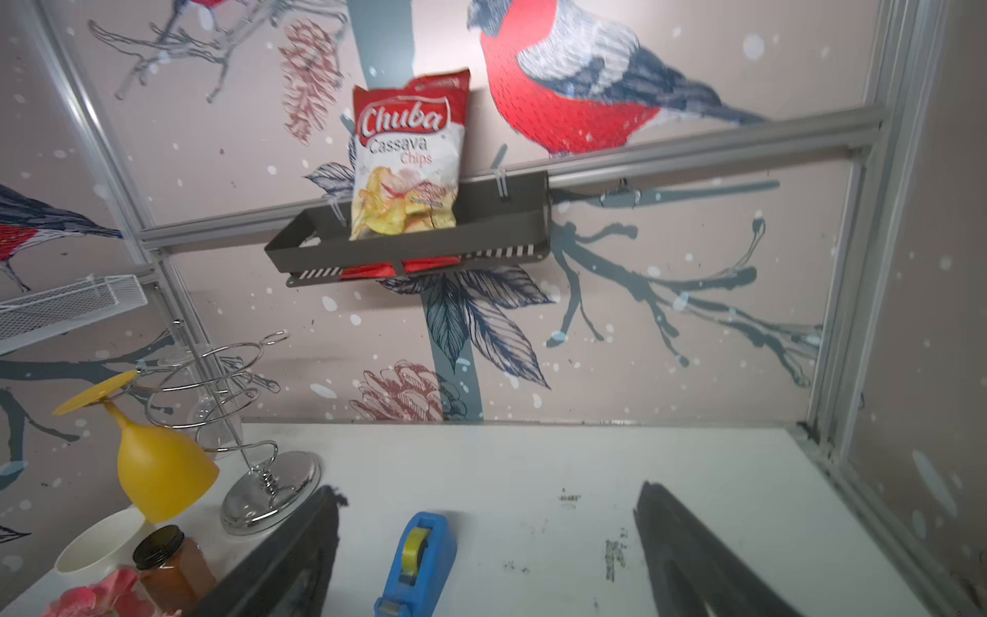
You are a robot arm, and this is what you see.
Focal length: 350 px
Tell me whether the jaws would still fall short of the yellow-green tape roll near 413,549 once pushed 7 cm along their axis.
Yes
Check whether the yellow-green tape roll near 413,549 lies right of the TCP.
No
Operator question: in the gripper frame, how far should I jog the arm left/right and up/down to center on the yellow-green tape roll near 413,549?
9.2 cm to the left, 32.8 cm down
